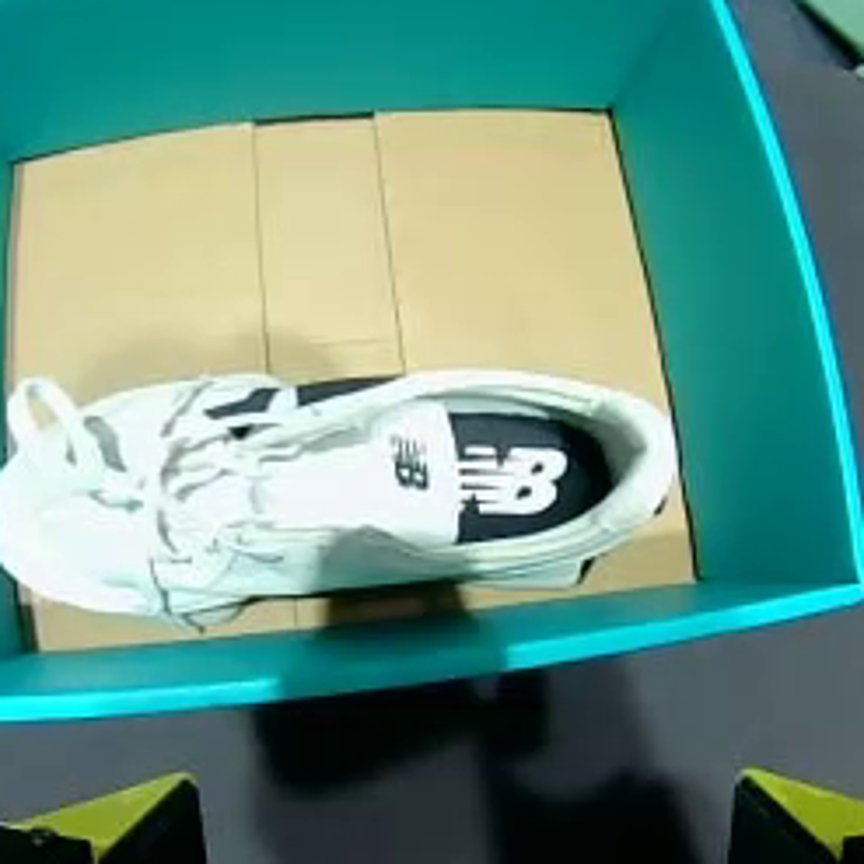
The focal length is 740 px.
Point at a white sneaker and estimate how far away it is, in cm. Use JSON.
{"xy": [183, 501], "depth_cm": 26.2}
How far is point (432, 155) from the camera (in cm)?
37.5
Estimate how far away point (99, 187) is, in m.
0.339
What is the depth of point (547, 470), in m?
0.325
